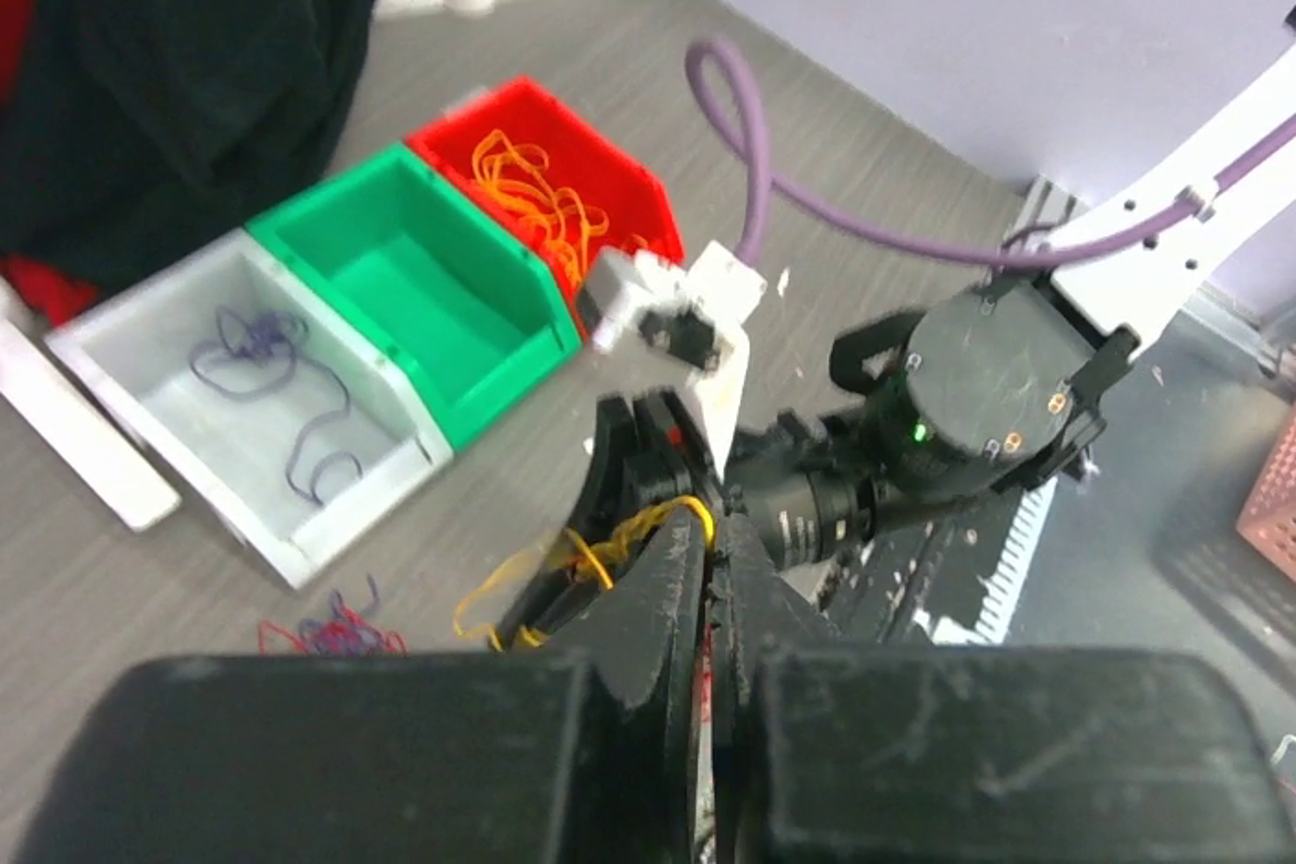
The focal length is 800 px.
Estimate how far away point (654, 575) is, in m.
0.107
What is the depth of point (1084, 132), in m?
0.786
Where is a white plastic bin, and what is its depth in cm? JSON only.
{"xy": [224, 434], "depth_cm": 49.8}
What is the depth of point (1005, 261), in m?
0.339
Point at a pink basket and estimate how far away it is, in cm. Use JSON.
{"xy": [1295, 530], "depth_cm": 65.0}
